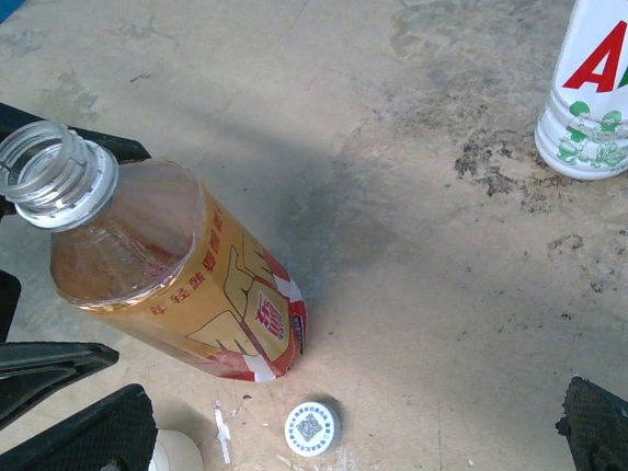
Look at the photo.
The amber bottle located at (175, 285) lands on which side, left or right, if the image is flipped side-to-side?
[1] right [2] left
[1] right
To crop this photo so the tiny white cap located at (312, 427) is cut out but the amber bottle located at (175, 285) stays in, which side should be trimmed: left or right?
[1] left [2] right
[2] right
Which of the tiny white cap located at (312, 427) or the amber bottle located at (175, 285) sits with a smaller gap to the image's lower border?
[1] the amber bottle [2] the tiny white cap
[2] the tiny white cap
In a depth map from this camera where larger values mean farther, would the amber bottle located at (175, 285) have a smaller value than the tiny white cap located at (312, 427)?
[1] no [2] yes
[2] yes
